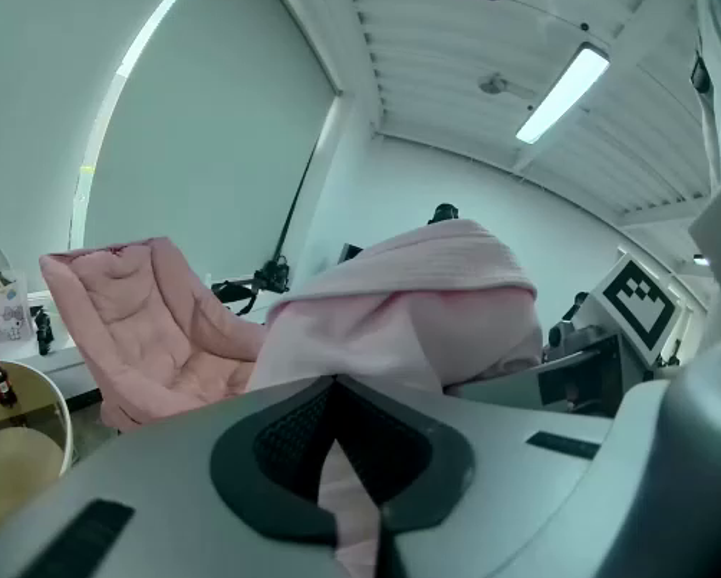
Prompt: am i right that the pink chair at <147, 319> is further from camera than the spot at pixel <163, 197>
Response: nope

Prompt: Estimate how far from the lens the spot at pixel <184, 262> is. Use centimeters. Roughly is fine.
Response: Roughly 76 cm from the viewpoint.

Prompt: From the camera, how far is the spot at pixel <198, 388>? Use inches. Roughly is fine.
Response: Roughly 26 in from the viewpoint.

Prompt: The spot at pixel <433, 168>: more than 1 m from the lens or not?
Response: yep

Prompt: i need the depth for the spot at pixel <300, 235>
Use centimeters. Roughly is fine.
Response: The depth is 205 cm.

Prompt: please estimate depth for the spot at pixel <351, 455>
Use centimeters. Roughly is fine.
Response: 10 cm.

